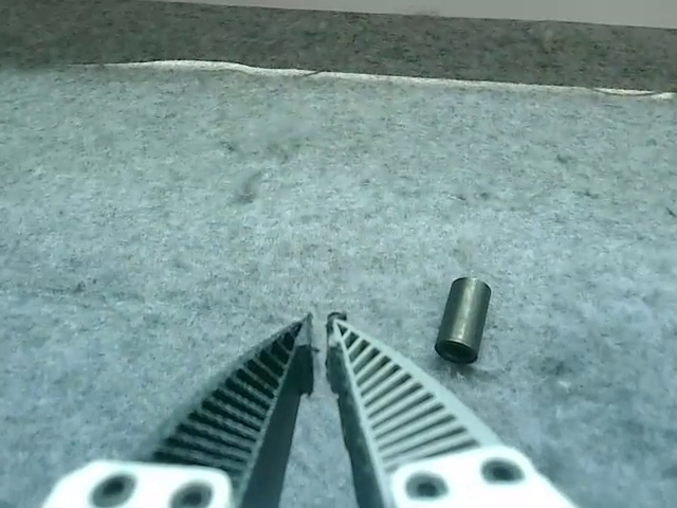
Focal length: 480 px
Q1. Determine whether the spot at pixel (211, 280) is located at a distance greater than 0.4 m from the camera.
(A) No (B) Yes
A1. A

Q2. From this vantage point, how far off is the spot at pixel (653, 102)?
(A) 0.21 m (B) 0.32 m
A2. B

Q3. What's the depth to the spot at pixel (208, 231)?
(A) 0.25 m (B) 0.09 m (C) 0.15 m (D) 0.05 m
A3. A

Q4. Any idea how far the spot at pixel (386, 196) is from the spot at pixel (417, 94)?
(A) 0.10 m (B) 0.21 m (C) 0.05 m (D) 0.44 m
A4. A

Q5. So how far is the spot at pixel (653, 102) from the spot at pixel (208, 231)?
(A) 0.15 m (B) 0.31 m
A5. B

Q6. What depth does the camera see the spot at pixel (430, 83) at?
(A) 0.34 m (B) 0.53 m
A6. A

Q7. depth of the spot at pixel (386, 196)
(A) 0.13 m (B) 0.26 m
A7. B

